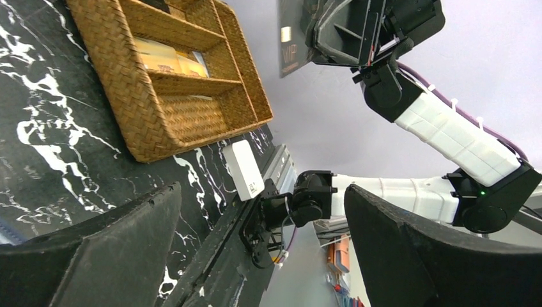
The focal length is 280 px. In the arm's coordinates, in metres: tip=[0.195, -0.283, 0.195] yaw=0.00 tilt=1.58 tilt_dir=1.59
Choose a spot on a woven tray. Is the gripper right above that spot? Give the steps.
Woven tray: pixel (146, 105)
Spot straight below the gripper: (55, 252)
Offset right in the picture ≈ -0.009 m (as if seen from straight overhead; perspective puts the point's pixel right of the landing spot)
Offset up in the picture ≈ 0.142 m
Picture right, in the arm's axes = (cos(yaw), sin(yaw)) = (cos(0.00), sin(0.00)) = (1.000, 0.000)
Picture up, in the arm's axes = (-sin(yaw), cos(yaw)) = (0.000, 1.000)
Move = offset right * picture right + offset up * picture up = -0.009 * (1.000, 0.000) + 0.142 * (0.000, 1.000) = (-0.009, 0.142) m
Target = tip + move = (0.195, -0.283) + (-0.009, 0.142) = (0.186, -0.141) m
Length of the move = sqrt((-0.009)^2 + 0.142^2) = 0.142 m
Lined up (within 0.02 m)? 0.142 >= 0.02, so no
